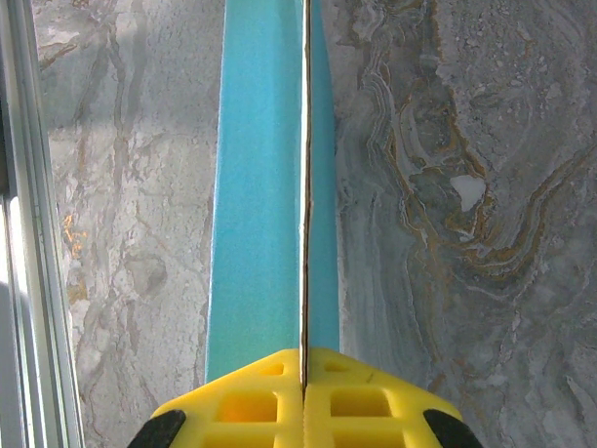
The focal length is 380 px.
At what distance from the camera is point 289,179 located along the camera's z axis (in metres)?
0.106

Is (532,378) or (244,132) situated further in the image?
(532,378)

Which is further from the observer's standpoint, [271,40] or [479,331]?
[479,331]

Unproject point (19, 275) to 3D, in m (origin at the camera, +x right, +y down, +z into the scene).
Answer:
(-0.223, 0.041, 0.302)

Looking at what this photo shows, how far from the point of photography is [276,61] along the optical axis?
116mm

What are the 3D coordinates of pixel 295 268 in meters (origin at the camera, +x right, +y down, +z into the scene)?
(-0.001, 0.012, 0.100)

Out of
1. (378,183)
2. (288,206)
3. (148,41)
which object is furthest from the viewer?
(148,41)

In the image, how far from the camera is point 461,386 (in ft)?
0.670

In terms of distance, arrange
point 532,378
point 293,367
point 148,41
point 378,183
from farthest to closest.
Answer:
point 148,41
point 378,183
point 532,378
point 293,367

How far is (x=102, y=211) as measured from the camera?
292mm

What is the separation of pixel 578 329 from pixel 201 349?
0.217m

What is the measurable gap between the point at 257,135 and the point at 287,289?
0.046 m

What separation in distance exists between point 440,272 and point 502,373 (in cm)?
6.1

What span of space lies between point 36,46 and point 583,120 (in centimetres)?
44.0

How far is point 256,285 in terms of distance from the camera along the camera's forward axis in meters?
0.101

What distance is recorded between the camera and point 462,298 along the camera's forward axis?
0.698 ft

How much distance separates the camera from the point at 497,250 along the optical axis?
0.212 m

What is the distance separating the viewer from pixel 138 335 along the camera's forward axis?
26.3cm

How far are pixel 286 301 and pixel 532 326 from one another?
0.167 m

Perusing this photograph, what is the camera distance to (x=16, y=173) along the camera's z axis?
0.323 meters

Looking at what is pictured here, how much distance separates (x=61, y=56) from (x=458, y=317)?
38.4 cm

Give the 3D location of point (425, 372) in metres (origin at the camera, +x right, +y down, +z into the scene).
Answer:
(0.071, 0.082, 0.210)

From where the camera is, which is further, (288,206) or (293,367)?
(288,206)
